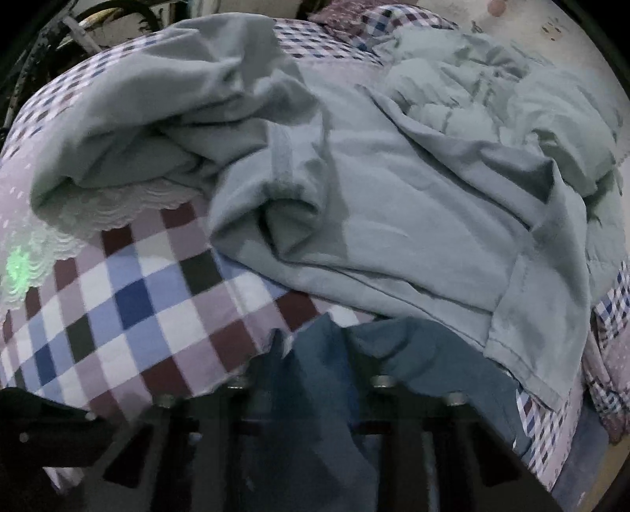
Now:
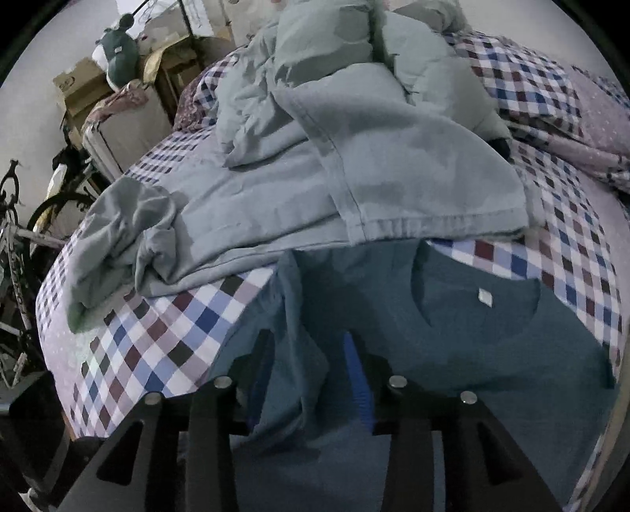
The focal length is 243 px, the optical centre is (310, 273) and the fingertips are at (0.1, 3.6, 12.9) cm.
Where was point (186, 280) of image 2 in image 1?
[317, 277]
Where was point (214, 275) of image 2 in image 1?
[367, 303]
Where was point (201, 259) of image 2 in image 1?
[361, 263]
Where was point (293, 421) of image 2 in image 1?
out of view
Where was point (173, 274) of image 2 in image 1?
[297, 249]
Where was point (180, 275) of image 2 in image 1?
[310, 259]
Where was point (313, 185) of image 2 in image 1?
[495, 272]
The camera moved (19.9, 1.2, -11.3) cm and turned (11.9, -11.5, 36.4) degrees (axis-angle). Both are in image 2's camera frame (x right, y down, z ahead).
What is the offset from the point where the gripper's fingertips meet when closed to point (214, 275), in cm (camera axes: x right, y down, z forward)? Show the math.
In image 1: (367, 303)
Lens distortion: small
With the camera's turn undone = (367, 303) rotated by (-11.9, 11.5, -36.4) degrees = (446, 296)
Shift in x = 446 - 214 = 232 px
Pixels from centre = 446 - 310 = 136 px
Depth = (focal length · move right - pixels from centre · move ahead) / shift = (243 · 19.9 - 136 · (-11.3)) / 232 = (4835.7 - (-1536.8)) / 232 = 6372.5 / 232 = 27.5 cm
Right of the camera ≈ -11.6 cm
Down from the camera ≈ 0.3 cm
From the fingertips = (right, down, depth) - fingertips = (-11.6, 0.3, 27.5) - (0.1, 3.6, 12.9) = (-11.7, -3.3, 14.6) cm
Between the fingers? no
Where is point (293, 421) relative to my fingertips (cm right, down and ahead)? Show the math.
In image 1: out of view, so can't triangulate
Estimated depth ≈ 14.9 cm
Right of the camera ≈ -1.2 cm
Down from the camera ≈ 10.5 cm
From the fingertips = (right, down, depth) - fingertips = (-1.2, 10.5, 14.9) - (0.1, 3.6, 12.9) = (-1.3, 6.9, 2.0) cm
Between the fingers? no
